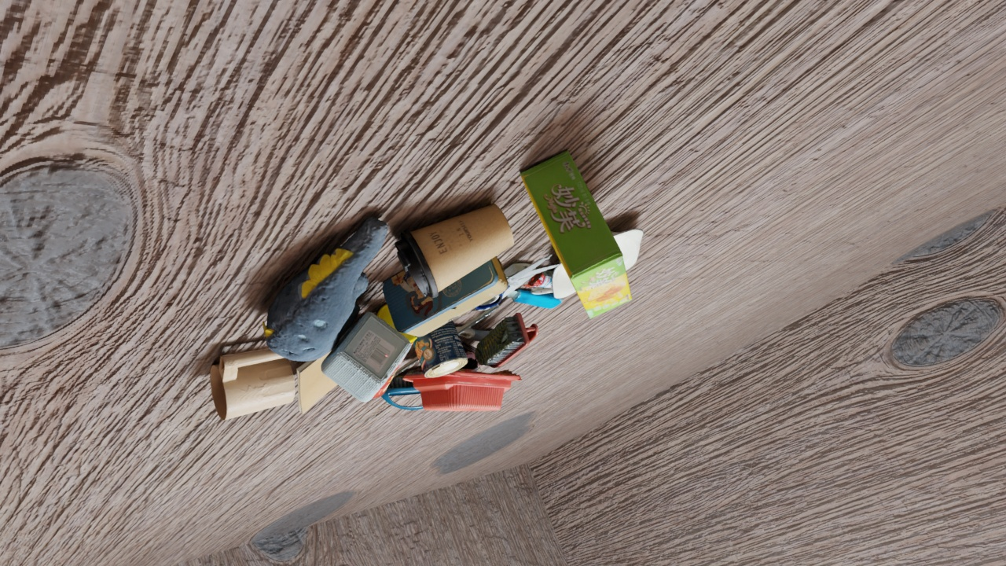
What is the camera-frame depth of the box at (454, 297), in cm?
101.3
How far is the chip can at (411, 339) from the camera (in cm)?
117.6
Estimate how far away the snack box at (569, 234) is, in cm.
94.7
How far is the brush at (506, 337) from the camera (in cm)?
131.7
